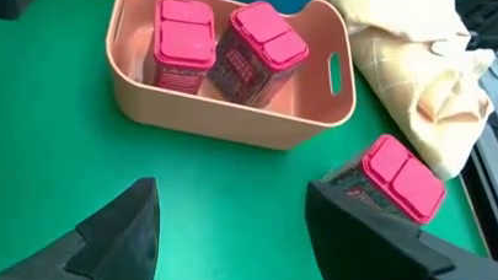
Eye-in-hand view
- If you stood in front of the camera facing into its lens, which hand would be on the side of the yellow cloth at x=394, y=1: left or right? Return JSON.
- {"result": "left"}
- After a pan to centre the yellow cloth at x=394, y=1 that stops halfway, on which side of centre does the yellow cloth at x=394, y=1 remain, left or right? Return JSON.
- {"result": "right"}
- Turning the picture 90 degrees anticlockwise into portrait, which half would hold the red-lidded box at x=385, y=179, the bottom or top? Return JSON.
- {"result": "top"}
